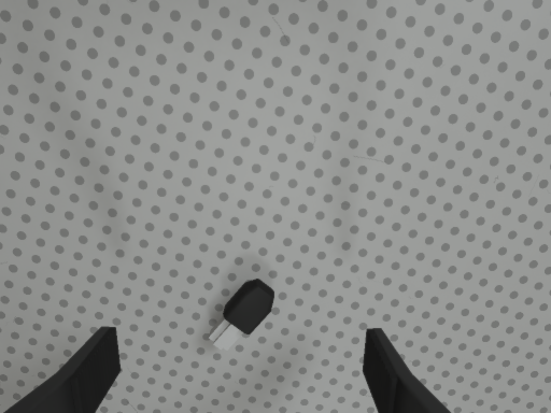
1. Is the spot at x=472, y=100 sitting left or right of the fingertips?
A: left B: right
B: right
2. Is the spot at x=414, y=171 sitting left or right of the fingertips?
A: right B: left
A: right
3. Is the spot at x=102, y=125 sitting left or right of the fingertips?
A: left B: right
A: left
4. How far is the fingertip position from the plug?
A: 0.197 m B: 0.020 m C: 0.043 m D: 0.092 m
B: 0.020 m
